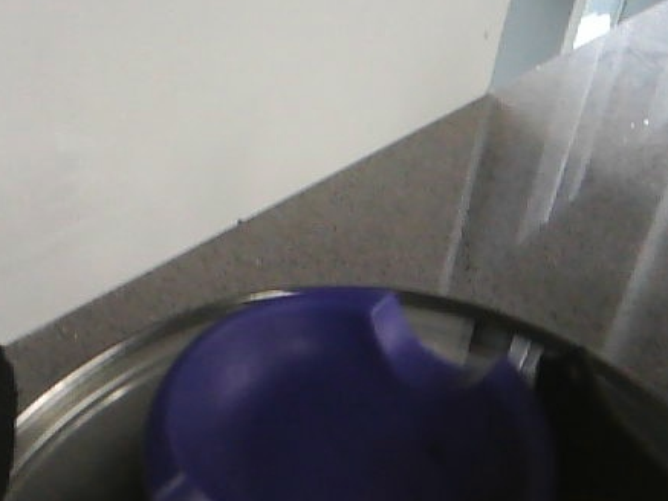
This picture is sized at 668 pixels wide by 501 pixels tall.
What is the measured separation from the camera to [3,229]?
1.213ft

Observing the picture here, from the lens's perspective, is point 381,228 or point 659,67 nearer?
point 381,228

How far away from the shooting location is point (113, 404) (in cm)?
19.4

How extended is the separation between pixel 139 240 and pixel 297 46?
16.3 centimetres

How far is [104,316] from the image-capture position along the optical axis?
433mm

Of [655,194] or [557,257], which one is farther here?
[655,194]

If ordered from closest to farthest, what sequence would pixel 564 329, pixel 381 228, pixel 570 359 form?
1. pixel 570 359
2. pixel 564 329
3. pixel 381 228

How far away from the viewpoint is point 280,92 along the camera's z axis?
497 mm

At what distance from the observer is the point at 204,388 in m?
0.103

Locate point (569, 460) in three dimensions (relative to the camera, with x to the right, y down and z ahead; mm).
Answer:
(27, 24, 93)

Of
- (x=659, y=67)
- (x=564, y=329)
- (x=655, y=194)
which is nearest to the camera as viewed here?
(x=564, y=329)

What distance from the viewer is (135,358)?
0.199 metres

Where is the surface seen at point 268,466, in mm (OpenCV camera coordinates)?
(-8, 27, 96)

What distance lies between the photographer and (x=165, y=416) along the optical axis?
0.098m

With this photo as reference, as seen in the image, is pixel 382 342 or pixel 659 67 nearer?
pixel 382 342

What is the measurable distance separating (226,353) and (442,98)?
626 millimetres

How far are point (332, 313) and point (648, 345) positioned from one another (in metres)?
0.420

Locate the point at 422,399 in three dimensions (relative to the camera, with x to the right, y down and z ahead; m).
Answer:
(0.011, 0.019, 0.101)

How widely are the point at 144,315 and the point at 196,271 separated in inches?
2.04

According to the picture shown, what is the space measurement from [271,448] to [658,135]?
733mm

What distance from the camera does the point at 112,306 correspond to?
44.1 cm

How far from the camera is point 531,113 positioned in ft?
2.442

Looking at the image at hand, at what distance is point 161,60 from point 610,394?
353 mm
